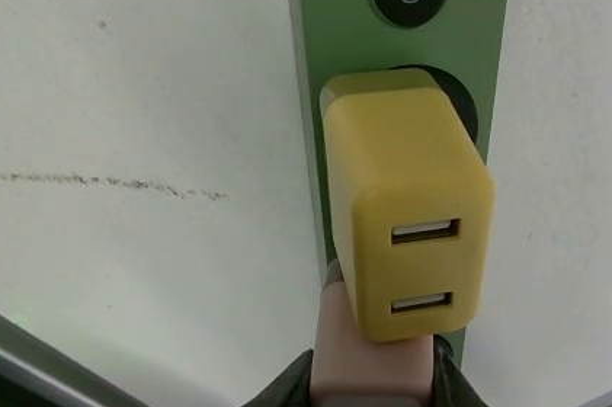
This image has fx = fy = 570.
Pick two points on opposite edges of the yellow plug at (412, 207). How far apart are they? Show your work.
Physical size ≈ 5.7 cm
Endpoints: (399, 71), (425, 334)
Size in the image = √((425 - 399)² + (334 - 71)²) = 264 px
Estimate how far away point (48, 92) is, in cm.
14.3
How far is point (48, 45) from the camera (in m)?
0.136
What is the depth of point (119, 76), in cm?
14.5
